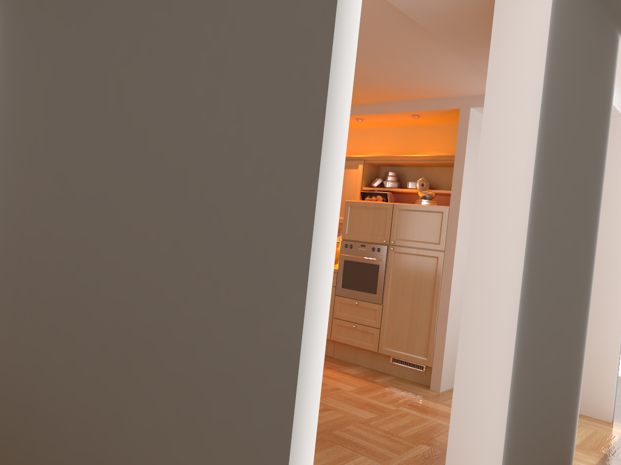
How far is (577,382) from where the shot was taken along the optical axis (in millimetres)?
3146

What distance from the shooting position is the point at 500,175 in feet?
7.74

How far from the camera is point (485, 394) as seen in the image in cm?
234

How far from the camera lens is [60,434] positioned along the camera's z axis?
210 centimetres

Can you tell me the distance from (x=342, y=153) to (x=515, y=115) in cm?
127

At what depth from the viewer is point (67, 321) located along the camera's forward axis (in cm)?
212

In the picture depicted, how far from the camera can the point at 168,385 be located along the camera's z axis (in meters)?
1.68

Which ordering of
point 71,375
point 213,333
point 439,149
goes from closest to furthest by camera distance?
point 213,333 → point 71,375 → point 439,149

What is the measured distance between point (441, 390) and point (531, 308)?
9.02 feet

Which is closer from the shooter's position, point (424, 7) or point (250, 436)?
point (250, 436)

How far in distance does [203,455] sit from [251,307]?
0.47 meters

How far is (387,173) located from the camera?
5.88 m

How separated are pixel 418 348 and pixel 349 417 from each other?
132 centimetres

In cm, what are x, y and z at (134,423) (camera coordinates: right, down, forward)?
(-58, 63, 178)

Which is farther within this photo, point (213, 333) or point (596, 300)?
point (596, 300)

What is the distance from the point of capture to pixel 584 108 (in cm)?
278

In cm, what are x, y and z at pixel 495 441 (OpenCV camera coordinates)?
(79, 89, 230)

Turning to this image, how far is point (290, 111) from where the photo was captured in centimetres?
141

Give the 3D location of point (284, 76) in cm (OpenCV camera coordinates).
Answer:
(-7, -42, 143)

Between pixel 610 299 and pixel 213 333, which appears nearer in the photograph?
pixel 213 333

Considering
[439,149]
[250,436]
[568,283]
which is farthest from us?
[439,149]

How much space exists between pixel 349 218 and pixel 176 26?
4022 millimetres

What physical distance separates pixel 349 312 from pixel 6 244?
364 centimetres
